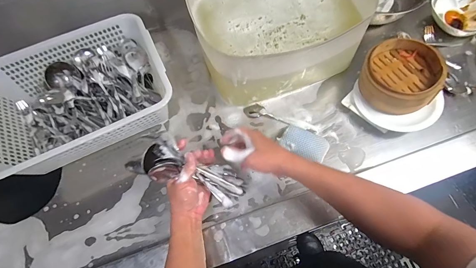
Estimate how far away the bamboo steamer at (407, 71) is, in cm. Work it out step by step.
Endpoints: (358, 77), (446, 77)
Real size ≈ 19.7 cm
Size in pixels = 446 - 358 = 88 px
Focal length ≈ 270 px
Depth = focal length · real size / size in pixels = 270 · 19.7 / 88 = 60.4 cm
